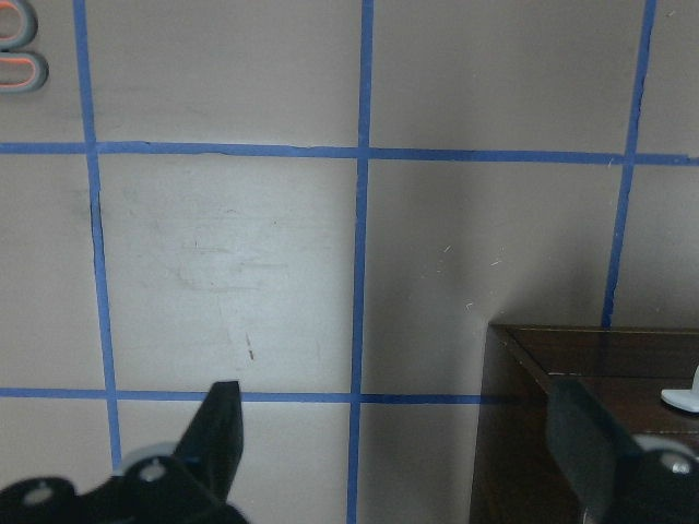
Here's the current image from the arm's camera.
From the lens, point x=327, y=22 is about 439 millimetres away.
Along the camera's viewing axis, point x=274, y=498 is 498 millimetres out.
From the lens, point x=559, y=34 is about 445 millimetres away.
The z-distance from the camera to point x=116, y=205 is 456 millimetres.
Measured from the camera, the closer of point x=541, y=413 and point x=287, y=108 is point x=541, y=413.
